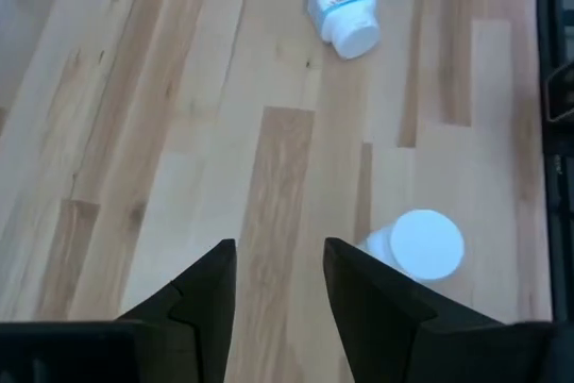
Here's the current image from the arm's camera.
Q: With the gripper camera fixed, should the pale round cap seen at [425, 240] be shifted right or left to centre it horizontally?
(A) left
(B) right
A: A
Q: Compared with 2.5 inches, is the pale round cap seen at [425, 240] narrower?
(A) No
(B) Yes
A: B
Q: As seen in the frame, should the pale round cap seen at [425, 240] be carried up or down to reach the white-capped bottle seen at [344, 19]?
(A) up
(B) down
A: A
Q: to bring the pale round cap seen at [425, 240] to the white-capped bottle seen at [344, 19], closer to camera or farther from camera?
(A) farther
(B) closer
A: A
